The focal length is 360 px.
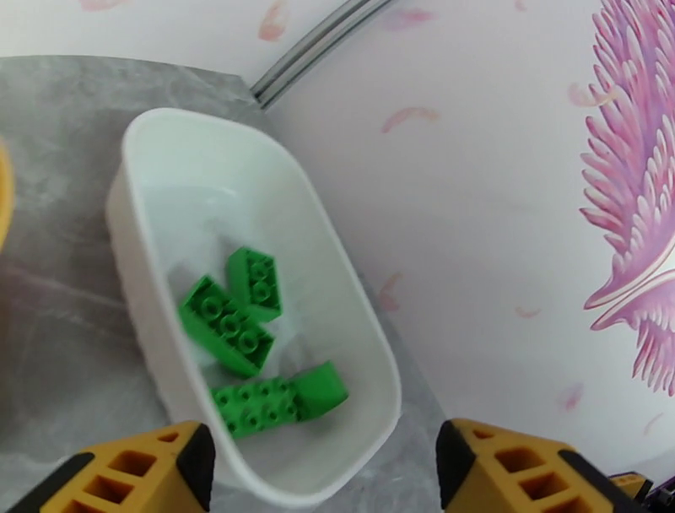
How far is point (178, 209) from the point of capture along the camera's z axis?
245 mm

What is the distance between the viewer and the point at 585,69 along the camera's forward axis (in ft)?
0.964

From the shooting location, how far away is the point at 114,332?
0.171m

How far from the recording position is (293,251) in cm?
29.0

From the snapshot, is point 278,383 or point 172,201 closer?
point 278,383

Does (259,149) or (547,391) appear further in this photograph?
(547,391)

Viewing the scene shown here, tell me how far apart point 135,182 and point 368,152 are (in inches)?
13.91

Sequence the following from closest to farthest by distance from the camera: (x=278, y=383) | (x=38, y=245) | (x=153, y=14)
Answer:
(x=38, y=245) → (x=278, y=383) → (x=153, y=14)

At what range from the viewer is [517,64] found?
0.335 m

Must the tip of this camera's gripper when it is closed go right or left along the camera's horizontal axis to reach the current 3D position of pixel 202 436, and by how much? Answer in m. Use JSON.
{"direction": "left", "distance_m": 0.036}

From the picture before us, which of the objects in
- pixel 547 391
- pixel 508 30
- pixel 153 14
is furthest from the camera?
pixel 547 391

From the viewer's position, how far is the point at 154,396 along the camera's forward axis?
0.564 feet

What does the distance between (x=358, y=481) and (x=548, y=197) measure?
0.381 m

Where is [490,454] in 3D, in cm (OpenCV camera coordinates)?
(3.8, 4.4, 6.6)

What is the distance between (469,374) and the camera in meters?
0.473

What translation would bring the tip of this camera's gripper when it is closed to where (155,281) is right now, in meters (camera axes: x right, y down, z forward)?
(-0.075, -0.041, 0.048)

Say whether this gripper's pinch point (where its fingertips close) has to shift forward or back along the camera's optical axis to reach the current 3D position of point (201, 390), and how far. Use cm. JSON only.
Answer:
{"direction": "forward", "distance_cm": 4.0}

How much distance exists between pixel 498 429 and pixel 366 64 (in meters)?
0.460

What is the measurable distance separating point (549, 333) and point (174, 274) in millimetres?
455

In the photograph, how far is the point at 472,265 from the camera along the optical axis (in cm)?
43.5

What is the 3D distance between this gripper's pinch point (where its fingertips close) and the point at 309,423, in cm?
17.2

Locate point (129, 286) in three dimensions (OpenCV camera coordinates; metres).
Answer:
(-0.108, 0.012, 0.170)

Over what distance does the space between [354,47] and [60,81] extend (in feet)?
1.212

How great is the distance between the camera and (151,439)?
0.073m

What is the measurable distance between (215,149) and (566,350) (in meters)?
0.492

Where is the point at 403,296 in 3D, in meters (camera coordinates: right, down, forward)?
(0.106, 0.045, 0.487)

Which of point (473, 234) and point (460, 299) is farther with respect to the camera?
point (460, 299)
